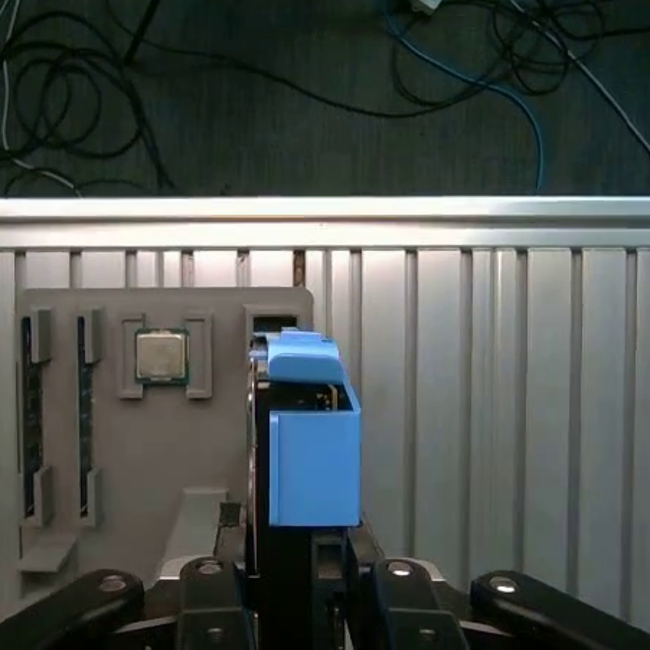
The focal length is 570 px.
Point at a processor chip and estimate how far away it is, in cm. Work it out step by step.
Pixel: (160, 350)
Edge pixels: (162, 329), (162, 382)
Size in the image = 382 - 329 = 53 px
Physical size ≈ 3.6 cm
Depth = focal length × physical size / size in the image = 570 × 3.6 / 53 = 38.7 cm
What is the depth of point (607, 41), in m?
1.232
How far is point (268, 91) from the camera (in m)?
1.229
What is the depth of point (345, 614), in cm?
12.1
